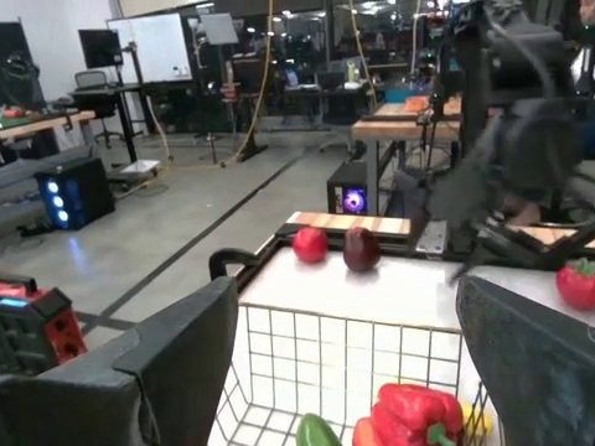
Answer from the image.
I want to know how far the spot at pixel column 166, row 20 is from the camera. [meters]
About 4.54 meters

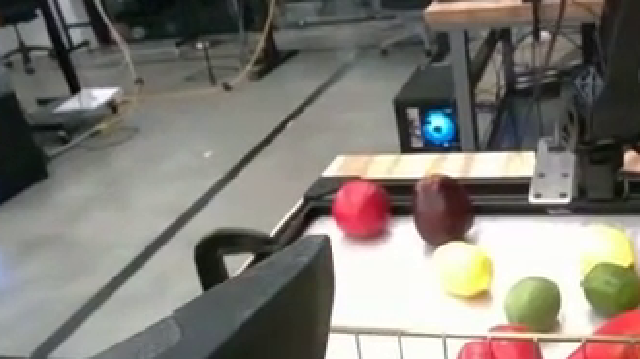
I want to know how far the spot at pixel column 132, row 228 is from the camera. [meters]
About 2.83 meters

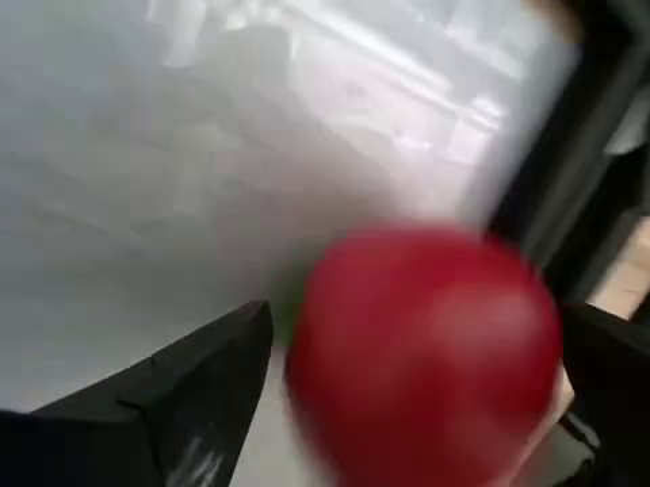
I want to know how far the spot at pixel column 561, row 344 is from the camera. [meters]
About 0.09 meters

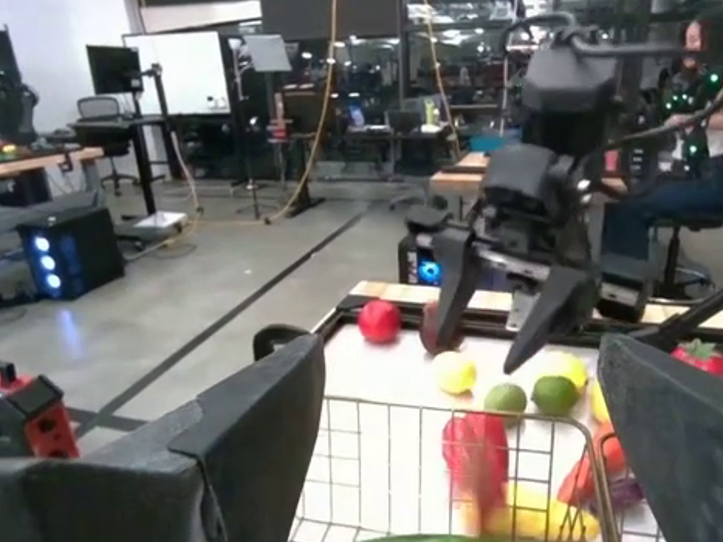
I want to know how far the spot at pixel column 20, row 34 is from the camera. [meters]
About 4.13 meters

